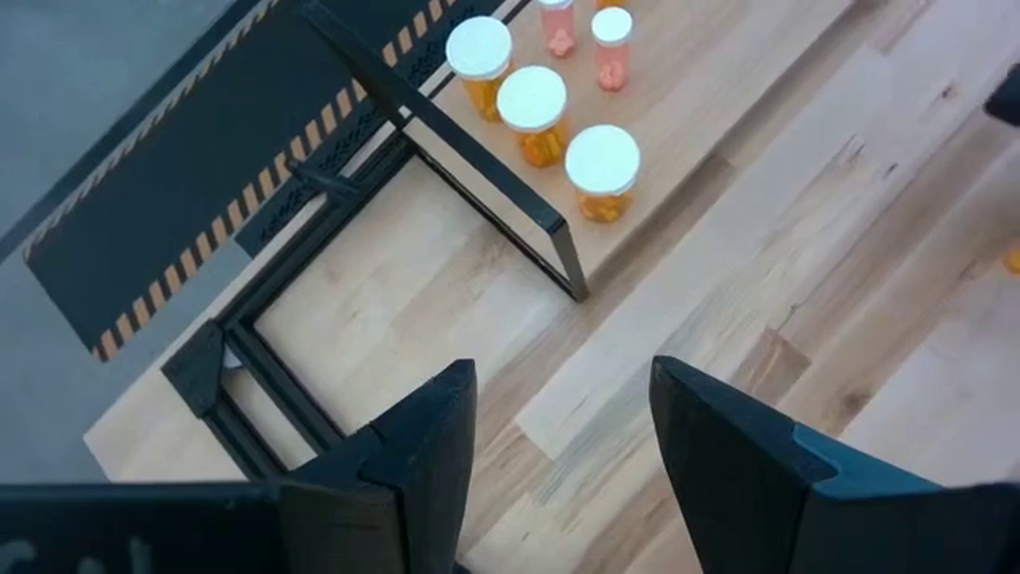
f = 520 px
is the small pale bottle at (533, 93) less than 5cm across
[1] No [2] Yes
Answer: 2
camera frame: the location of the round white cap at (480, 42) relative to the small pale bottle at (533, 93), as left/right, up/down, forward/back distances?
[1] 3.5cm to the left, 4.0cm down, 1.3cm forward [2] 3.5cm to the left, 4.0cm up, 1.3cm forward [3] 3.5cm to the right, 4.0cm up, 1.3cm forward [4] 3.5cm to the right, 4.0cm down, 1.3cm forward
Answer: 2
